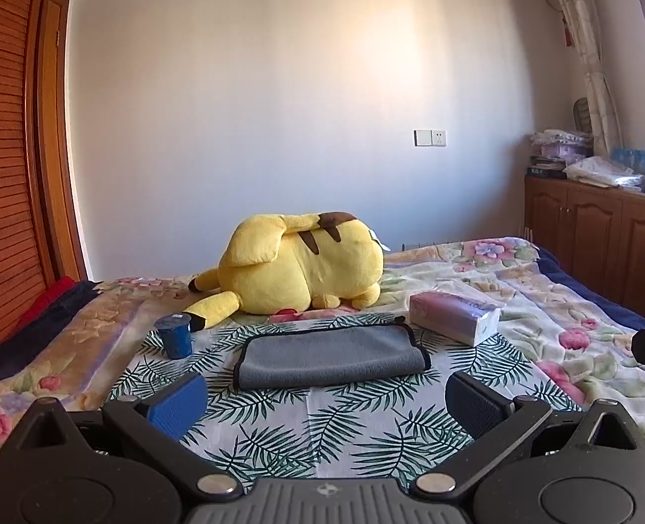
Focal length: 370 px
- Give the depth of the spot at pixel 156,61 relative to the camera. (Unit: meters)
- The distance from the camera to the spot at pixel 156,61 is 1.55 m.
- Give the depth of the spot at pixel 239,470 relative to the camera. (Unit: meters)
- The distance from the camera to the spot at pixel 239,470 is 0.35 m.
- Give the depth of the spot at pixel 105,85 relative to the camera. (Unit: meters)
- The distance from the camera to the spot at pixel 105,85 is 1.55 m.
